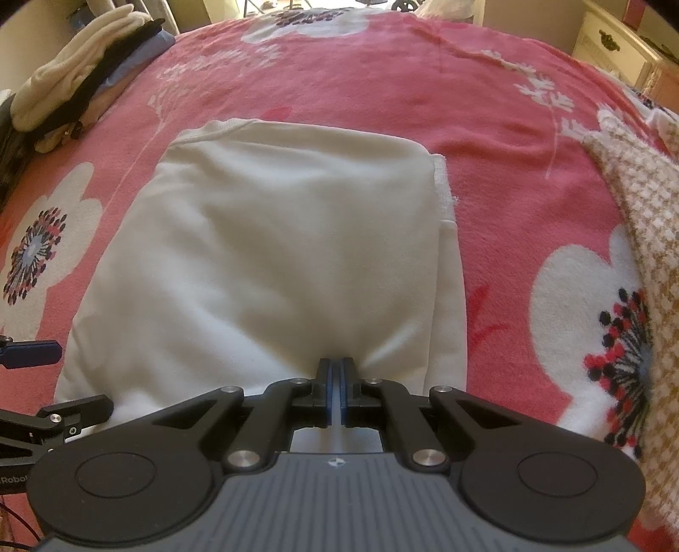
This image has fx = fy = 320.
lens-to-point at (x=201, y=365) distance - 13.7 centimeters.
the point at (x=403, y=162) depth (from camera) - 16.7 centimeters.
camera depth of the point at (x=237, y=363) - 13.8 centimeters.
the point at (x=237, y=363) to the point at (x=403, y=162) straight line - 13.8 centimeters.
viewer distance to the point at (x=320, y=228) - 15.3 centimeters.
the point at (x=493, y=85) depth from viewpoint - 23.3 centimeters.
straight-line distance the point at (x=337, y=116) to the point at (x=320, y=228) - 12.6 centimeters.
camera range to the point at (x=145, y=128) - 25.0 centimeters.
